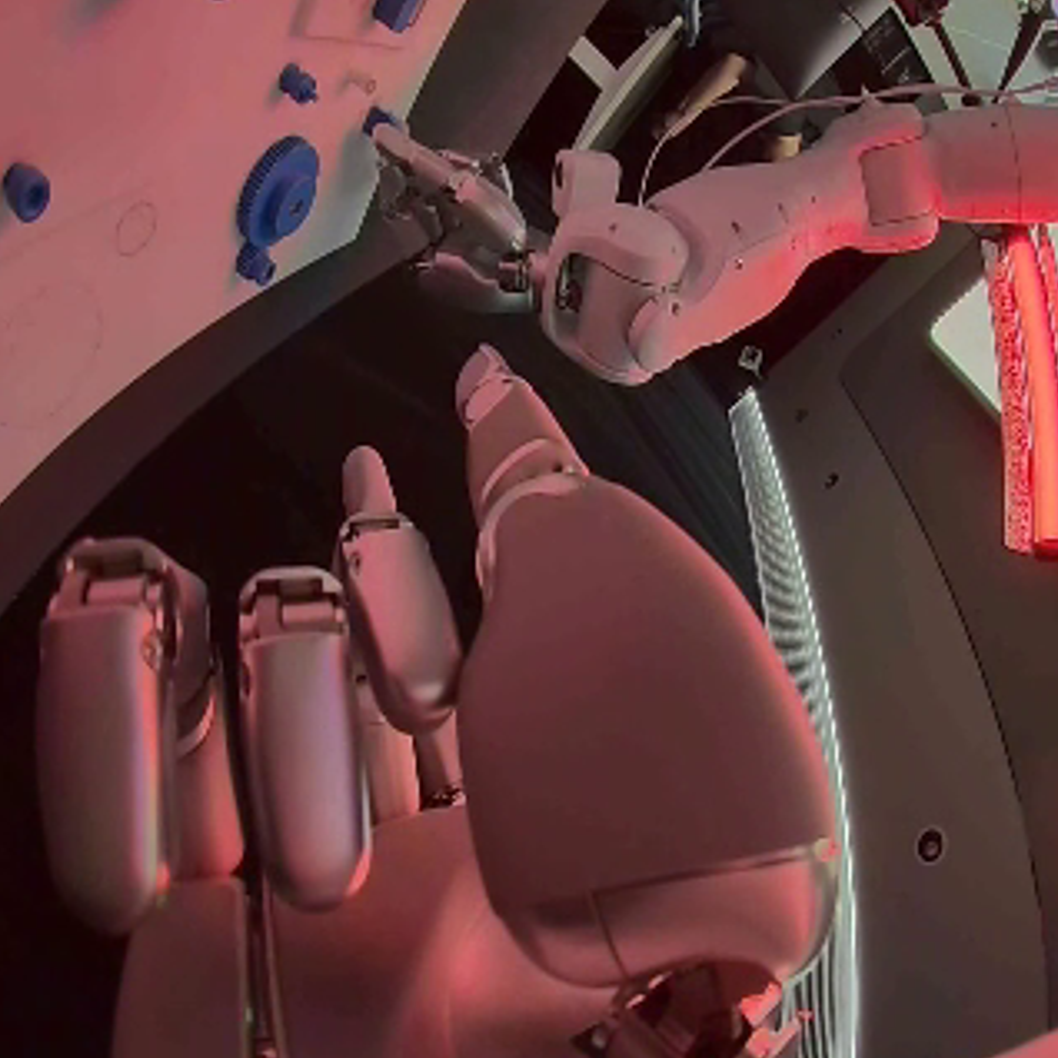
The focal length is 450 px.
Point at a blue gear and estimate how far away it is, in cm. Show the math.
Pixel: (277, 194)
Edge pixels: (253, 244), (305, 140)
Apparent size = √((305 - 253)² + (244 - 140)²) = 116 px
Real size ≈ 6.0 cm
Depth = focal length × real size / apparent size = 450 × 6.0 / 116 = 23.3 cm
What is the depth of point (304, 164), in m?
0.225
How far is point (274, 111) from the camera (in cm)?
18.6
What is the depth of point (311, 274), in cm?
38.5
